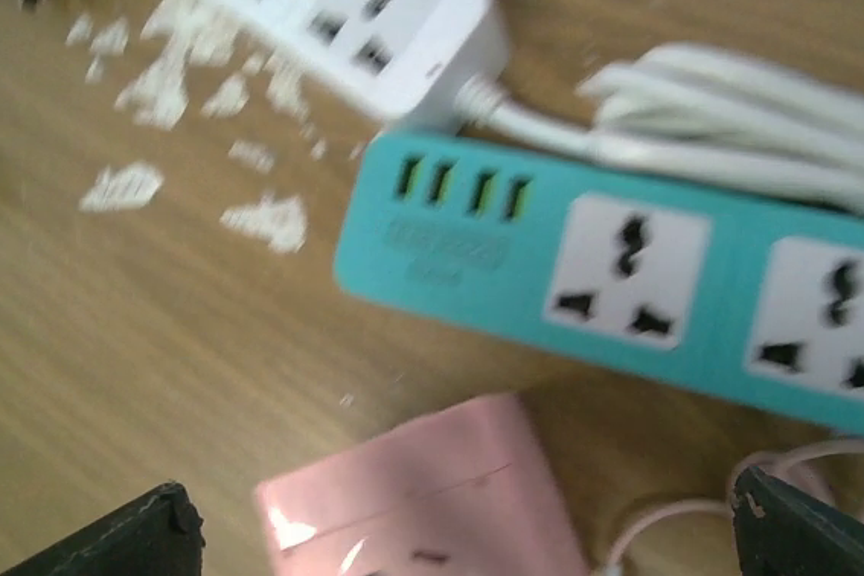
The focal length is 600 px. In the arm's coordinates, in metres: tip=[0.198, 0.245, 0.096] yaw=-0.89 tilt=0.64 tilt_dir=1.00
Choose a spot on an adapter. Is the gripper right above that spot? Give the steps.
Adapter: at (424, 550)
Going straight down, the gripper lands at: (499, 488)
Gap right in the picture ≈ -0.016 m
Gap up in the picture ≈ -0.013 m
Picture right, in the arm's axes = (cos(yaw), sin(yaw)) = (cos(-0.89), sin(-0.89)) = (0.629, -0.777)
Picture up, in the arm's axes = (-sin(yaw), cos(yaw)) = (0.777, 0.629)
Move = gap right × picture right + gap up × picture up = -0.016 × (0.629, -0.777) + (-0.013) × (0.777, 0.629) = (-0.020, 0.004) m
Target = tip + move = (0.198, 0.245) + (-0.020, 0.004) = (0.178, 0.249) m
Distance to move = √((-0.020)² + 0.004²) = 0.02040 m
Lined up (within 0.02 m)? 0.02040 ≥ 0.02, so no
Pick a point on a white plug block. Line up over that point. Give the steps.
White plug block: at (393, 22)
Going straight down, the gripper lands at: (499, 488)
Gap right in the picture ≈ -0.033 m
Gap up in the picture ≈ 0.126 m
Picture right, in the arm's axes = (cos(yaw), sin(yaw)) = (cos(-0.89), sin(-0.89)) = (0.629, -0.777)
Picture up, in the arm's axes = (-sin(yaw), cos(yaw)) = (0.777, 0.629)
Move = gap right × picture right + gap up × picture up = -0.033 × (0.629, -0.777) + 0.126 × (0.777, 0.629) = (0.077, 0.105) m
Target = tip + move = (0.198, 0.245) + (0.077, 0.105) = (0.275, 0.350) m
Distance to move = √(0.077² + 0.105²) = 0.130 m
Already lined up (within 0.02 m)? 0.130 ≥ 0.02, so no
